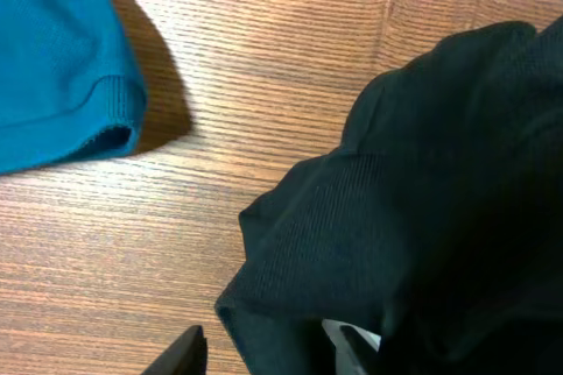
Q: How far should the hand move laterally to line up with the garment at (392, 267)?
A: right: 37 mm
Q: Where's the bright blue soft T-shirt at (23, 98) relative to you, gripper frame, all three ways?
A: left: 103 mm, up: 46 mm, forward: 88 mm
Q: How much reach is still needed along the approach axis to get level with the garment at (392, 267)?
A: around 27 mm
